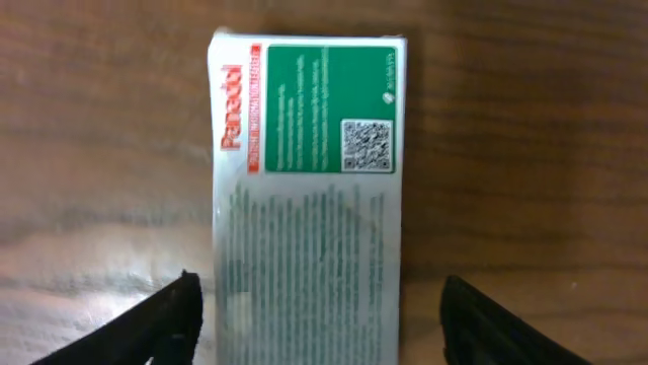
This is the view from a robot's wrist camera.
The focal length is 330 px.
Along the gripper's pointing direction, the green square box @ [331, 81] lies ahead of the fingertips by 1.0 in.
